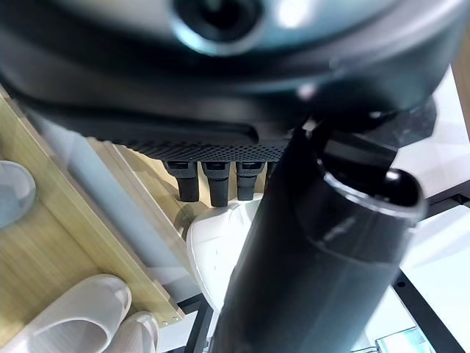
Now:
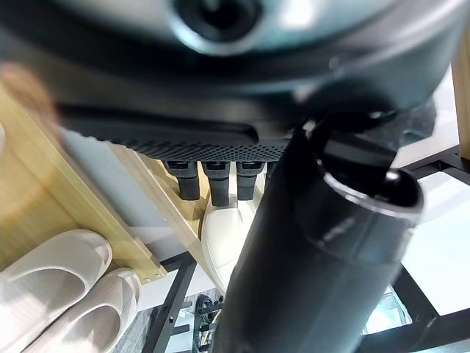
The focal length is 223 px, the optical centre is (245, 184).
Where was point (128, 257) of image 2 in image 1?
[146, 300]
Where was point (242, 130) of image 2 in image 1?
on the gripper
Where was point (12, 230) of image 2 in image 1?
[37, 280]
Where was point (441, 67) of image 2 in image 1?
on the gripper
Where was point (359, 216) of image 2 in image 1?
on the gripper
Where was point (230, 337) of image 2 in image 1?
on the gripper
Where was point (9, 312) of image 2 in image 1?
out of view
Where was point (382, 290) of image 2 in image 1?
on the gripper
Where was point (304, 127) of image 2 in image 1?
on the gripper
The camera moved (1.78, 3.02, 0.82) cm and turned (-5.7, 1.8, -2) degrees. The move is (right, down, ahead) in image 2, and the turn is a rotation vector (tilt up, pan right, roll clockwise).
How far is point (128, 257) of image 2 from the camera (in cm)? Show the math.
In image 1: (146, 300)
Lens distortion: small
With the camera's turn undone = (146, 300) rotated by (5.7, -1.8, 2) degrees = (139, 271)
Parallax in y = 271 − 257 = 14 px
Pixels from centre = 271 − 184 = 87 px
Depth = (focal length × move down − pixels from centre × move ahead) / parallax = (223 × 3.02 − 87 × 0.82) / 14 = (673.46 − 71.34) / 14 = 602.12 / 14 = 43.0 cm
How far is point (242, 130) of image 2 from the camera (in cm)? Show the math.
In image 1: it moves with the camera, so can't triangulate
Estimated depth ≈ 6.2 cm
